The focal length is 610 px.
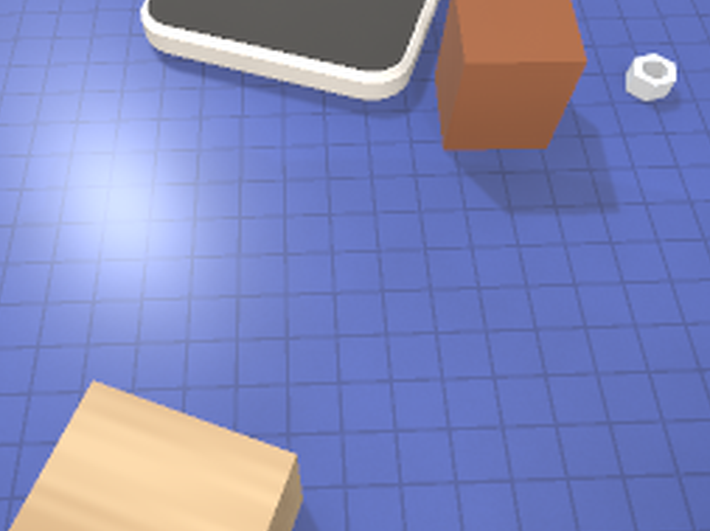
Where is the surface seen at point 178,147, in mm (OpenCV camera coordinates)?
(-43, -27, 148)

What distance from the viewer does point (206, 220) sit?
136 millimetres

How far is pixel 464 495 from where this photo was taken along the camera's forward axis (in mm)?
107

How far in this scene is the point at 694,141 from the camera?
0.15m

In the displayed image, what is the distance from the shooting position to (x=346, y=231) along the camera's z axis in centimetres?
13.7

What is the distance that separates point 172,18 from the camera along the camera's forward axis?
159 millimetres

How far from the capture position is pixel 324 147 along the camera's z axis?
149 mm

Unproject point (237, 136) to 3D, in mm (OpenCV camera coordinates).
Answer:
(-29, -30, 150)

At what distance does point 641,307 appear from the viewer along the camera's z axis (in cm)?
13.0

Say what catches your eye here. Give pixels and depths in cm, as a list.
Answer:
- nut [649,71]: 16.5 cm

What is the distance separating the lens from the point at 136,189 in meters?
0.14
